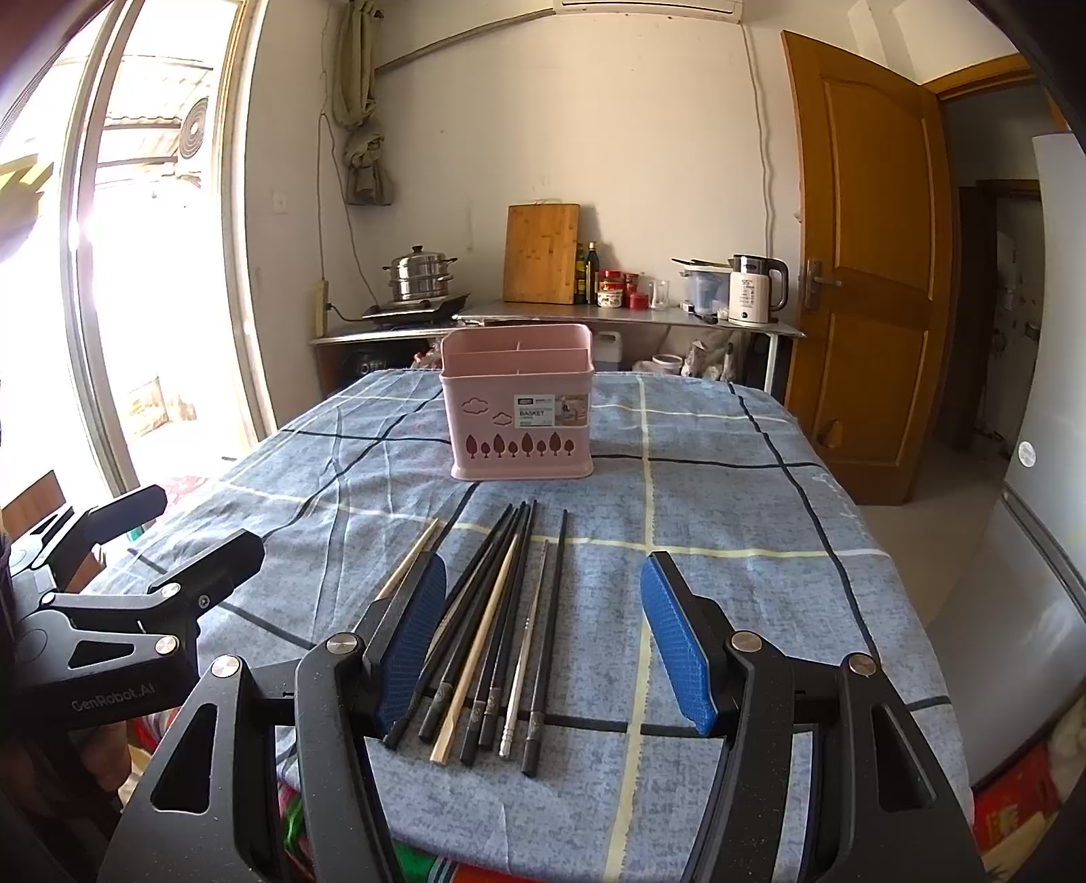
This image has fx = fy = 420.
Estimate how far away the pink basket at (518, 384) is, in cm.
40.2
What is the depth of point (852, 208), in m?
0.97
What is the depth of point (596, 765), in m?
0.16
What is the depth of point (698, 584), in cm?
27.7
